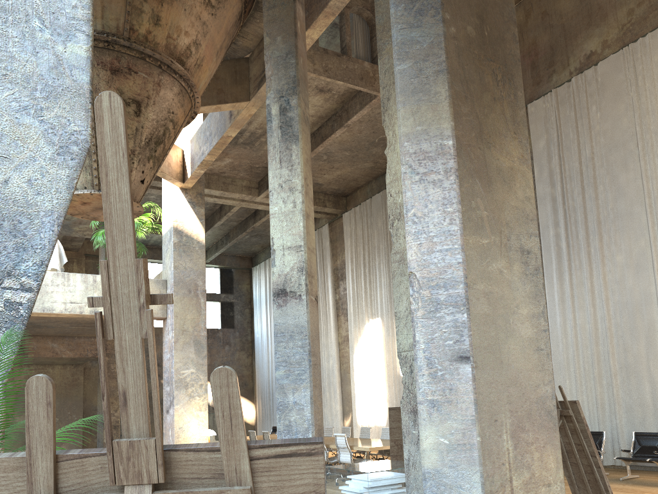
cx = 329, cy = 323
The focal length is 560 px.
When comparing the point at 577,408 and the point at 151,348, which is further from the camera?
the point at 577,408

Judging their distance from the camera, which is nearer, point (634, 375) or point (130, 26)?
point (130, 26)

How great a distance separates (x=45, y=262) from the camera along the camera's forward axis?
8.45ft

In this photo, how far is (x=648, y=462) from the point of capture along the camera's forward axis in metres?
10.1

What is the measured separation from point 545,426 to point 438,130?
2.48m

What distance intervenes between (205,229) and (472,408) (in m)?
21.4

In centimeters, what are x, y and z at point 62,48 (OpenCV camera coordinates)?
(-130, -134, 276)

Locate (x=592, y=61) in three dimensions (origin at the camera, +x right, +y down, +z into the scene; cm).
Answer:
(589, -584, 1261)

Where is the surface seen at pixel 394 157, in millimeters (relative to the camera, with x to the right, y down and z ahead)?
(546, -1377, 4685)

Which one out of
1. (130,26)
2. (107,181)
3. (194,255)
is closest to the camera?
(107,181)

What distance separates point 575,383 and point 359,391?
851 centimetres

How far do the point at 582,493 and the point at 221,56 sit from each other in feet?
19.0

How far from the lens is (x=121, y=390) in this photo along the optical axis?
38.0 inches

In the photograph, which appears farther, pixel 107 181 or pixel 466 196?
pixel 466 196

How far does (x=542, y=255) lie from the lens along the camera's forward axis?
13620 millimetres

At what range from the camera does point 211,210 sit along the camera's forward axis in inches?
869

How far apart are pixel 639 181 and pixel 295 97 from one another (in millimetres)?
9213

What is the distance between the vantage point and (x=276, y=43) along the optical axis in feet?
16.9

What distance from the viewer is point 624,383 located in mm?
11575

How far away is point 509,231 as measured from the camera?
4553mm

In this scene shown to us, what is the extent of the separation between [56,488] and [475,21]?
4.98 m

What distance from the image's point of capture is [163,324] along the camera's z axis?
10.6 metres

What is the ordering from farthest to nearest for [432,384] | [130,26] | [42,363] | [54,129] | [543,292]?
[42,363] → [130,26] → [543,292] → [432,384] → [54,129]
